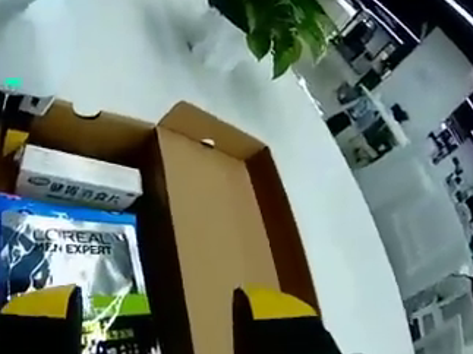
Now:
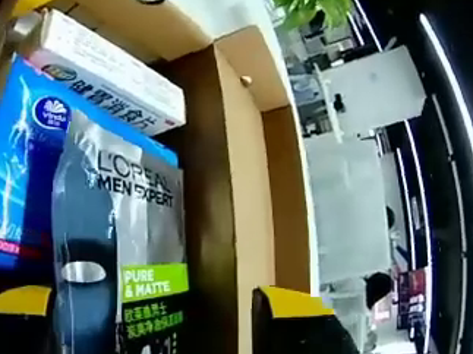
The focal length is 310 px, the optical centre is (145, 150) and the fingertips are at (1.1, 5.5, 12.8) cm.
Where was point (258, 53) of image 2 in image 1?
[203, 119]
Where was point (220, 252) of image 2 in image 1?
[173, 281]
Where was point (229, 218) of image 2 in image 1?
[174, 254]
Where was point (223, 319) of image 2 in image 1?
[180, 333]
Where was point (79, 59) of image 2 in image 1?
[47, 170]
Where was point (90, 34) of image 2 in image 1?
[51, 152]
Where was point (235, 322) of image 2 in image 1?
[189, 336]
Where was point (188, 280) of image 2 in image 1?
[149, 306]
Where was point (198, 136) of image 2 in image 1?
[155, 198]
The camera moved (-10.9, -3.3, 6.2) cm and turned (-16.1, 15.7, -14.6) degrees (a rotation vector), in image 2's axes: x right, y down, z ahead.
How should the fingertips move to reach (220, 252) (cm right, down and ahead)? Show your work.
Same point in image 1: (173, 281)
Lens distortion: small
Without the rotation = (173, 281) rotated by (16.1, -15.7, 14.6) degrees = (67, 181)
Disparity in x = 67 - 220 = -153 px
Pixels from centre = 67 - 145 = -78 px
Depth = (focal length * move right - pixels from centre * move ahead) / disparity = (310 * (-10.9) - (-78) * 6.2) / (-153) = (-3379 - (-483.6)) / (-153) = -2895.4 / (-153) = 18.9 cm
Right of the camera ≈ 4.9 cm
Down from the camera ≈ 6.6 cm
Offset = (right, down, depth) - fingertips = (4.9, 6.6, 18.9) - (1.1, 5.5, 12.8) = (3.8, 1.1, 6.1) cm
Between the fingers? no
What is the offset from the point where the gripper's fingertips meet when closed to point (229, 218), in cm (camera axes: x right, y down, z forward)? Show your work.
Same point in image 1: (174, 254)
Lens distortion: small
Without the rotation = (174, 254) rotated by (16.1, -15.7, 14.6) degrees = (74, 158)
Disparity in x = 74 - 229 = -155 px
Pixels from centre = 74 - 145 = -71 px
Depth = (focal length * move right - pixels from centre * move ahead) / disparity = (310 * (-10.9) - (-71) * 6.2) / (-155) = (-3379 - (-440.2)) / (-155) = -2938.8 / (-155) = 19.0 cm
Right of the camera ≈ 5.4 cm
Down from the camera ≈ 4.4 cm
Offset = (right, down, depth) - fingertips = (5.4, 4.4, 19.0) - (1.1, 5.5, 12.8) = (4.3, -1.1, 6.2) cm
Between the fingers? no
